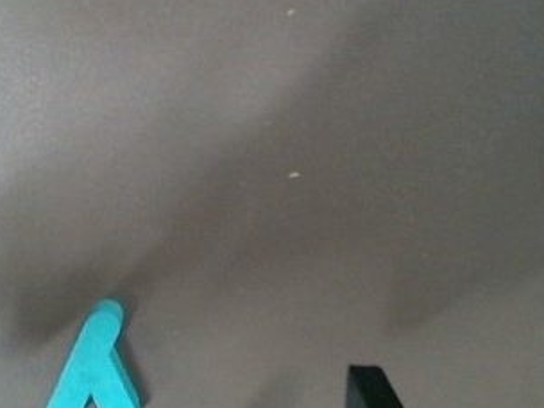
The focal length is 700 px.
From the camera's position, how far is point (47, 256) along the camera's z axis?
0.564ft

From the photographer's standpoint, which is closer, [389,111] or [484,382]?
[389,111]

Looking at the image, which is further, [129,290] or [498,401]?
[498,401]

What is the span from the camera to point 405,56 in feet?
0.57

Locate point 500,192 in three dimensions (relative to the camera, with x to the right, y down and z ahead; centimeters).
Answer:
(5.8, -0.3, 18.5)

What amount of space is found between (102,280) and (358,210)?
67mm

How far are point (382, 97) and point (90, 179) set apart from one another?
2.96 inches

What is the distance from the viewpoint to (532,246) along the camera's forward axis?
0.19 metres

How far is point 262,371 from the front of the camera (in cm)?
18.8

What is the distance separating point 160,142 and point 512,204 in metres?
0.09

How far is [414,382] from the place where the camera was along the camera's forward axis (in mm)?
195

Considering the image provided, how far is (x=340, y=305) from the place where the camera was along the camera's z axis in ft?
0.61

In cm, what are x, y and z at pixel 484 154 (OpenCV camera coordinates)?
(5.3, -1.3, 18.2)

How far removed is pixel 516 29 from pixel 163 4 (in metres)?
0.09

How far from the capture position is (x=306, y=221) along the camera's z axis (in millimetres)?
179

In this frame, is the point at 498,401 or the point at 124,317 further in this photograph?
the point at 498,401

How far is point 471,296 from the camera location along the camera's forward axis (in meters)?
0.19

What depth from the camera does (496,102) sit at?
17.9 cm

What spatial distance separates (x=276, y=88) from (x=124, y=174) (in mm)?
43

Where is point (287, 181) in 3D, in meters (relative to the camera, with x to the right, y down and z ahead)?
(0.003, -0.006, 0.176)
